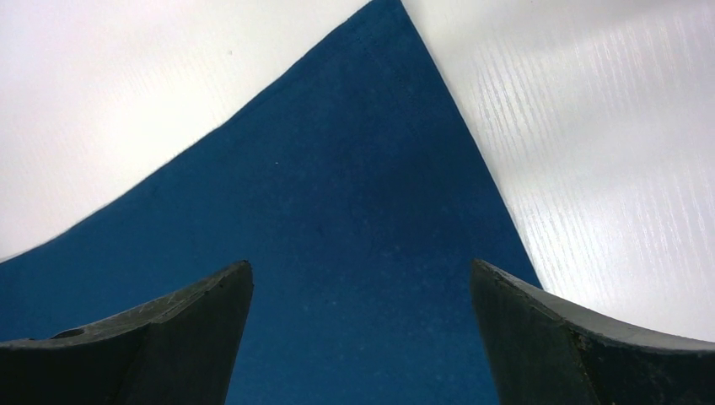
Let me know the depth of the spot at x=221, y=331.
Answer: 11.6 centimeters
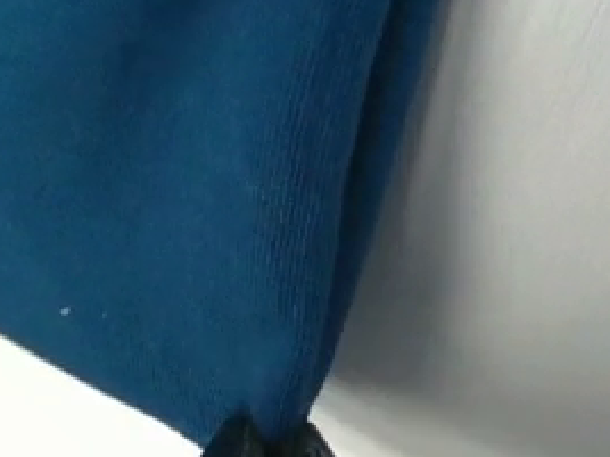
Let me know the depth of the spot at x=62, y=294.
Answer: 16.7 centimeters
